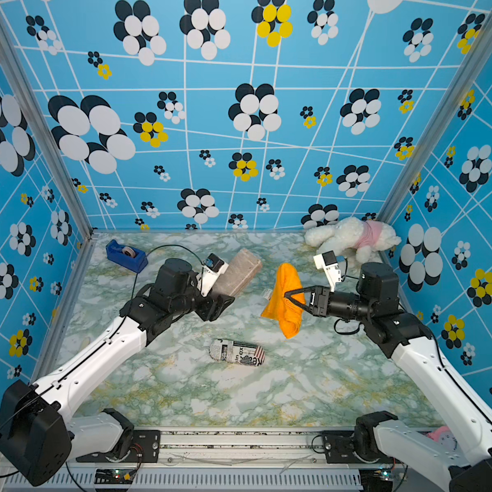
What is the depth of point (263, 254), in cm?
114.9
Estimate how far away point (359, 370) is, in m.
0.877
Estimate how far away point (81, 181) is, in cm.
108.8
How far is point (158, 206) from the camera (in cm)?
118.3
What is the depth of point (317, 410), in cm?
80.8
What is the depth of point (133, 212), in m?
1.202
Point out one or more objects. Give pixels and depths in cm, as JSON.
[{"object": "newspaper print eyeglass case", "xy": [243, 353], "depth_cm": 87.1}, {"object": "blue tape dispenser", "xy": [129, 258], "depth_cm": 107.2}]
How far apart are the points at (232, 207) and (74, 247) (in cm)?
64.1
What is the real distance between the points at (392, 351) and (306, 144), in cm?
70.0
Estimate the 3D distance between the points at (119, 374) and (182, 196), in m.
0.651
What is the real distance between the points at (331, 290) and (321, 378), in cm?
35.0
